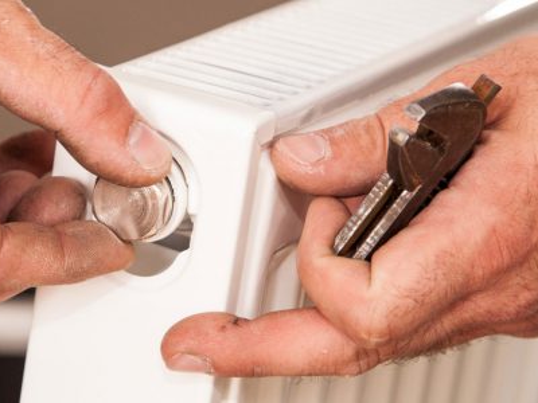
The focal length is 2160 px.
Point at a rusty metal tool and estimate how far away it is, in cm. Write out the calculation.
Position in the image: (418, 164)
Opposite edges: (347, 255), (486, 75)
Size in the image = √((486 − 347)² + (255 − 75)²) = 227 px
Physical size ≈ 6.8 cm
Distance = focal length × physical size ÷ size in the image = 2160 × 6.8 ÷ 227 = 64.7 cm
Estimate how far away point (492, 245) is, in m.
0.67
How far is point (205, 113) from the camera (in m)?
0.65
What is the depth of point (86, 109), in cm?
65.4
